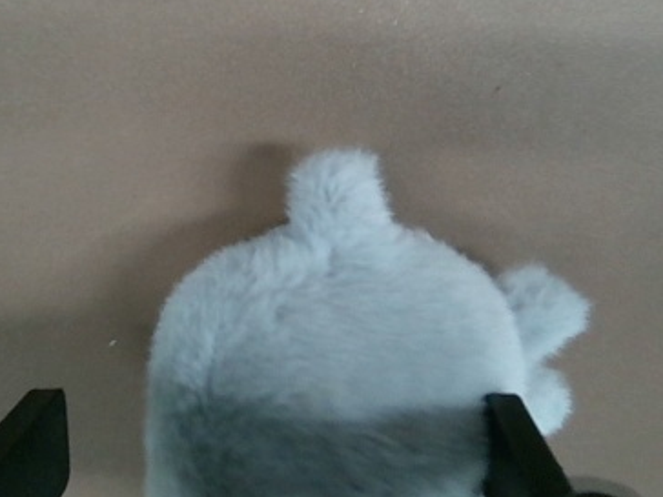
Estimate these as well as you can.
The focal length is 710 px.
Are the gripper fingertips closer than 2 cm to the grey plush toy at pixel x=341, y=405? No
